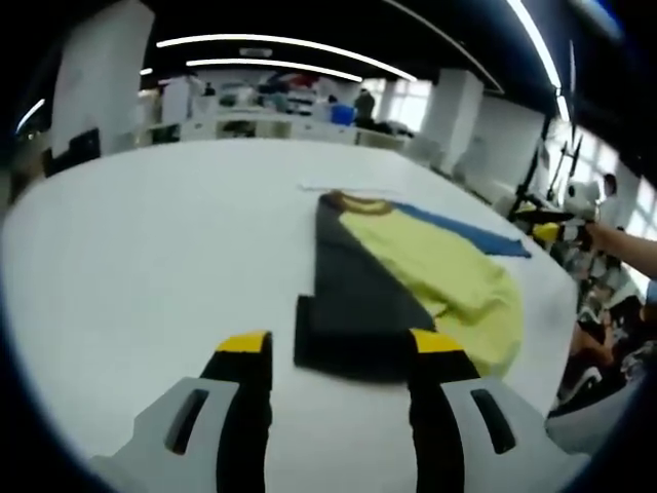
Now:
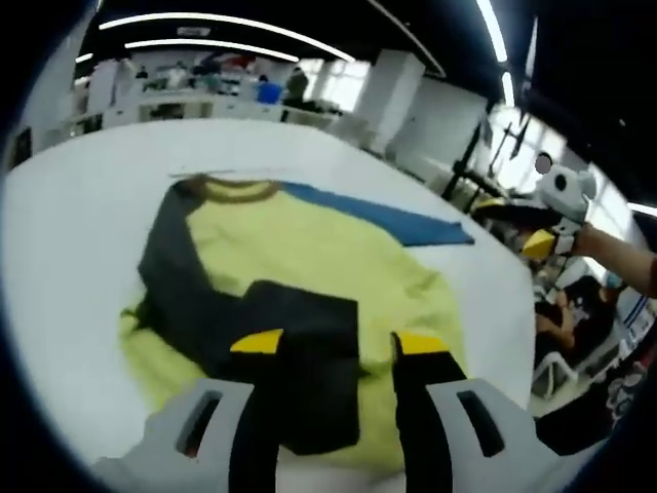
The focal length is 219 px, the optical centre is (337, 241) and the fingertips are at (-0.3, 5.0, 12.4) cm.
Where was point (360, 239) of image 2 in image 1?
[456, 246]
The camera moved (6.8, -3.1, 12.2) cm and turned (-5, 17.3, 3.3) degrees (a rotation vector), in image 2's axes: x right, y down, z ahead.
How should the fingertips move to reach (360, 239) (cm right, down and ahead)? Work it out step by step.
Same point in image 1: (456, 246)
Lens distortion: too large to triangulate
Depth by eye ≈ 27.4 cm
Right of the camera = (x - centre x) · depth / focal length = (360 - 337) · 27.4 / 219 = 2.9 cm
Down from the camera = (y - centre y) · depth / focal length = (239 - 241) · 27.4 / 219 = -0.3 cm
Offset = (right, down, depth) - fingertips = (2.9, -0.3, 27.4) - (-0.3, 5.0, 12.4) = (3.2, -5.3, 15.0) cm
Between the fingers? no
